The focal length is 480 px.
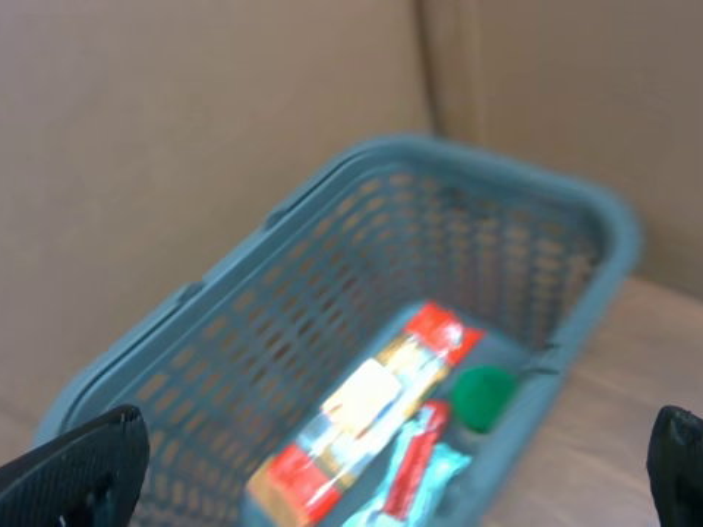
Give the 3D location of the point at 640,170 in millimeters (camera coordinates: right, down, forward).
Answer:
(334, -107, 520)

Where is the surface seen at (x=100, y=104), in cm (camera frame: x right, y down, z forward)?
(-21.0, -13.4, 41.7)

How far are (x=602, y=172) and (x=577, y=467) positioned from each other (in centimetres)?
34.6

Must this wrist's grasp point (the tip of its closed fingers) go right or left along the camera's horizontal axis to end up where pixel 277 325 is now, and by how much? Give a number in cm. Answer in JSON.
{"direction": "left", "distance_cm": 8.2}

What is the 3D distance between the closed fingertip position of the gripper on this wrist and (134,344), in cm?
34.7

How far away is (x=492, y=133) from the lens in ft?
2.12

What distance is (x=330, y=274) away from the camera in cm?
52.4

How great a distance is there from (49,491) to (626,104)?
22.27 inches

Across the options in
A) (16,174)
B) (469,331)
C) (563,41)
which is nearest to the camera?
(16,174)

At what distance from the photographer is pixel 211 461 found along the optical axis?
49.2 centimetres

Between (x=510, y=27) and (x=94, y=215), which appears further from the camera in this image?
(x=510, y=27)

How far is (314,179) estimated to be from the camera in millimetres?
458

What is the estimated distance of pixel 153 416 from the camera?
1.405ft

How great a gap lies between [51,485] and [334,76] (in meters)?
0.56

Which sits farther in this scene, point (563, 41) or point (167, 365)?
point (563, 41)

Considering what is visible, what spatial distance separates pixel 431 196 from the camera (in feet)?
1.66

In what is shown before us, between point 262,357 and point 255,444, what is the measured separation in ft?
0.36

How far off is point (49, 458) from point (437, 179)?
0.44 metres

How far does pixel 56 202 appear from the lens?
423 mm

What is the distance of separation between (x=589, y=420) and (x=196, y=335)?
0.43 m

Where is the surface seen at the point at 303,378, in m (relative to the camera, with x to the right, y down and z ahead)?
(-0.053, 0.132, 0.552)

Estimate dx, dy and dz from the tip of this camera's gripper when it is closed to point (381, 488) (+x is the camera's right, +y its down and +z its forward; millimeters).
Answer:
(24, 198, 393)

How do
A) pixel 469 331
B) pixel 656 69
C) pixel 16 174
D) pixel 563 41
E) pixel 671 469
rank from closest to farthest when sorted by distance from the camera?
pixel 671 469 → pixel 16 174 → pixel 656 69 → pixel 563 41 → pixel 469 331

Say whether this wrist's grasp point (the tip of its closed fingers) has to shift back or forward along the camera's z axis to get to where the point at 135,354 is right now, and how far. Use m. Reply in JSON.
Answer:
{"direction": "forward", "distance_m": 0.297}

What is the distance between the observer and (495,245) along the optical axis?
0.48 metres

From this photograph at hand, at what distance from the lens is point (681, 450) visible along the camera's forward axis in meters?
0.08
